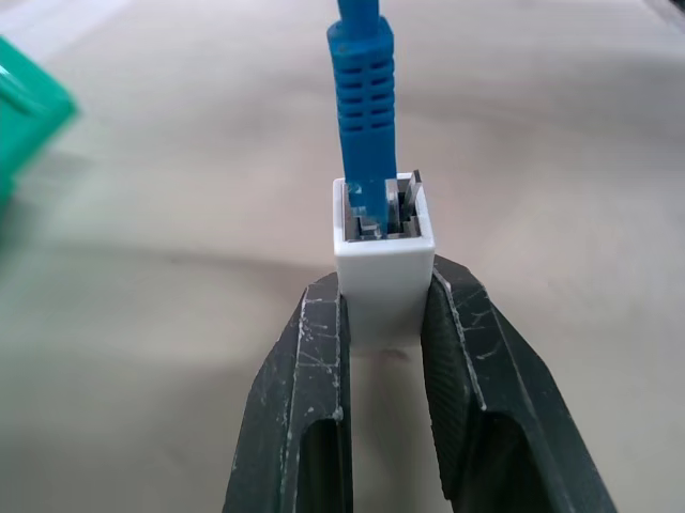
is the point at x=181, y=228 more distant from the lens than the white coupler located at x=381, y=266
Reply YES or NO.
YES

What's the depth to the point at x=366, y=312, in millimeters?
85 millimeters

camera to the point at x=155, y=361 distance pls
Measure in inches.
3.7 inches

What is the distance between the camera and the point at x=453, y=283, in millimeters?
79 millimeters

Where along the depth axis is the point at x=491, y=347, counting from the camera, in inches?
2.5 inches

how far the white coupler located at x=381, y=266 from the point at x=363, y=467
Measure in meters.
0.036 meters

